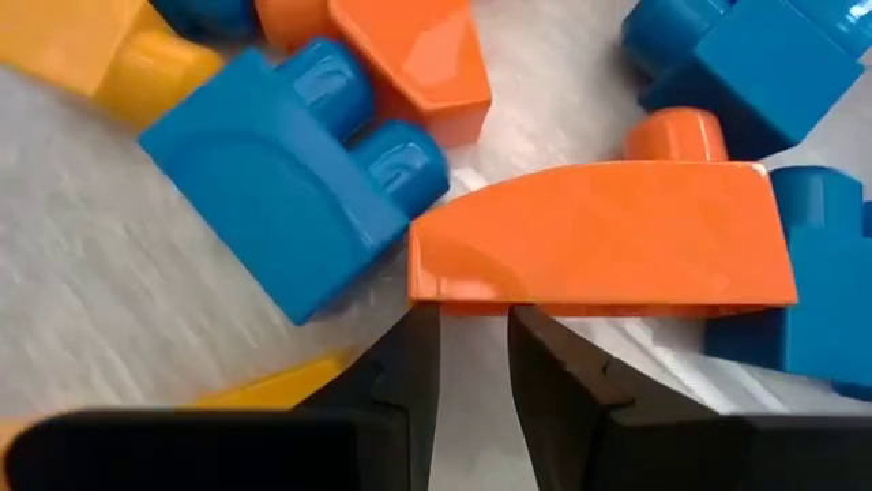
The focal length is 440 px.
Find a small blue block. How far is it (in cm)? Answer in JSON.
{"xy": [807, 340], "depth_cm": 11.3}
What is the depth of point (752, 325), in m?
0.123
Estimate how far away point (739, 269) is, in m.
0.104
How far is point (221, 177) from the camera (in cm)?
11.2
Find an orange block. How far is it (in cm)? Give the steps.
Pixel: (624, 237)
Opposite edges: (428, 213), (777, 213)
Size in pixels = 777 - 428 = 349 px
Actual size ~ 8.5 cm
Depth = focal length * actual size / size in pixels = 440 * 8.5 / 349 = 10.7 cm
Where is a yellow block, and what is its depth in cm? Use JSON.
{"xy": [101, 47], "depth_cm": 11.7}
